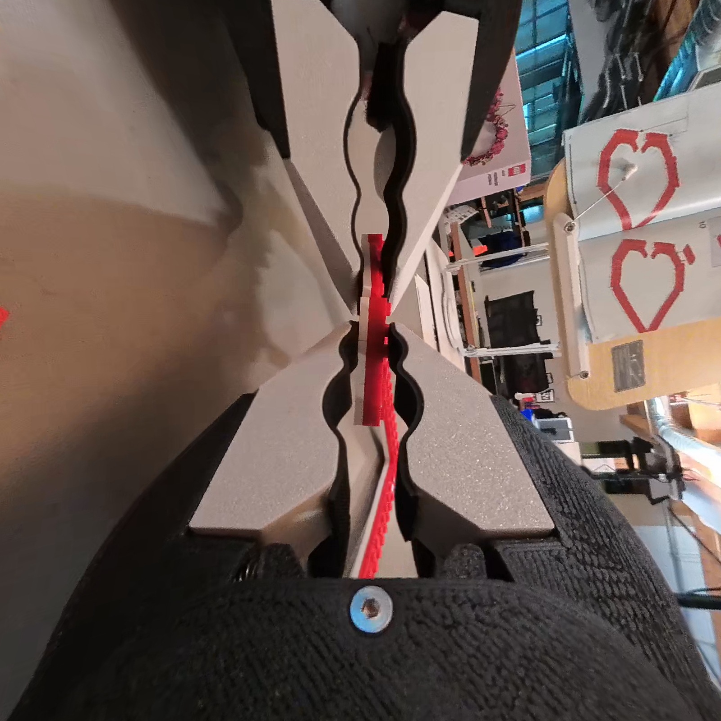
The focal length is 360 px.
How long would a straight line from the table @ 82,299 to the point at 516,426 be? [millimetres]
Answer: Going straight from the table @ 82,299 to the point at 516,426 covers 115mm.
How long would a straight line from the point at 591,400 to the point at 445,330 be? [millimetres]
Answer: Going straight from the point at 591,400 to the point at 445,330 covers 225mm.
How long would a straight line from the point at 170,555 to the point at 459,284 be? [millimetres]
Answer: Going straight from the point at 170,555 to the point at 459,284 covers 1750mm.
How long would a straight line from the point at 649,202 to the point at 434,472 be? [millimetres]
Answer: Going straight from the point at 649,202 to the point at 434,472 covers 486mm.
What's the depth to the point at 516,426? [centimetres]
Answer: The point at 516,426 is at a depth of 8.4cm.
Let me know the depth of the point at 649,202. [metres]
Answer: The point at 649,202 appears at a camera distance of 0.391m.
